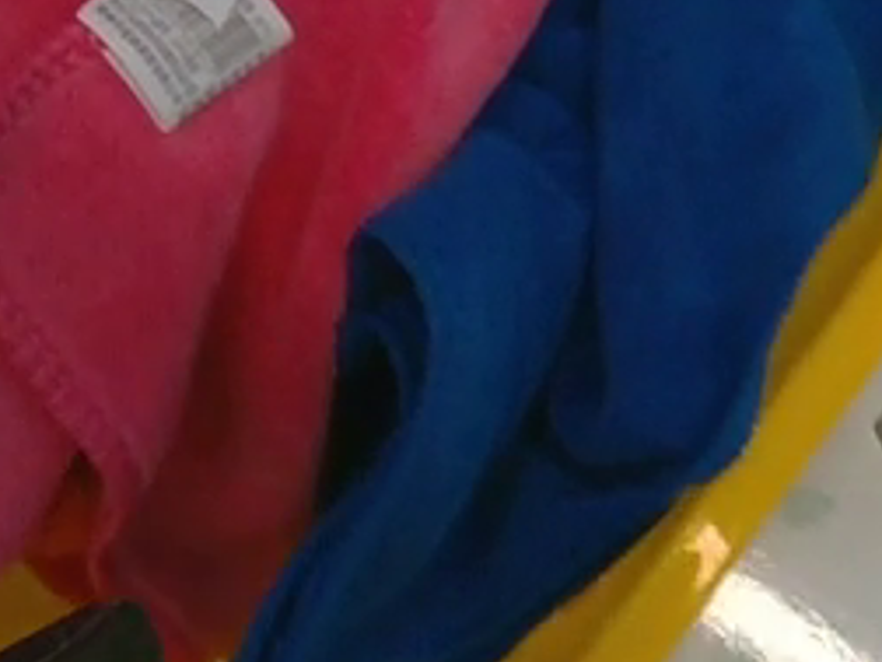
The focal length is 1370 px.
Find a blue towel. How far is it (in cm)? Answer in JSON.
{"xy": [565, 309], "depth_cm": 23.3}
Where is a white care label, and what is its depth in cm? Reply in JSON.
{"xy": [183, 40], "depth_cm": 19.0}
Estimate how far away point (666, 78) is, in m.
0.239
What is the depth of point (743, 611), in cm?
29.1
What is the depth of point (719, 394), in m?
0.229
